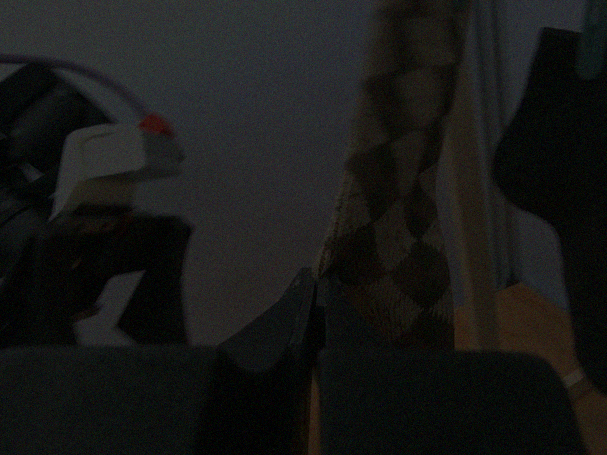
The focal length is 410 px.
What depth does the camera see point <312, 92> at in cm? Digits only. 51.9
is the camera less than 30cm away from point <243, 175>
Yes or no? No
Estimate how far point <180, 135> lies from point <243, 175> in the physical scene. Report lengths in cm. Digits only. 9.0
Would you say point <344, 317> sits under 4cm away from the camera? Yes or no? No
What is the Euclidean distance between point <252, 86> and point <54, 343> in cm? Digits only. 37.4
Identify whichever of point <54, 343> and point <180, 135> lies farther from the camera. point <180, 135>
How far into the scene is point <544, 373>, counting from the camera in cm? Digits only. 3.1
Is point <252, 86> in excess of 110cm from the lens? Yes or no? No
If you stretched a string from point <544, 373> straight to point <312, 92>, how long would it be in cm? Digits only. 52.2
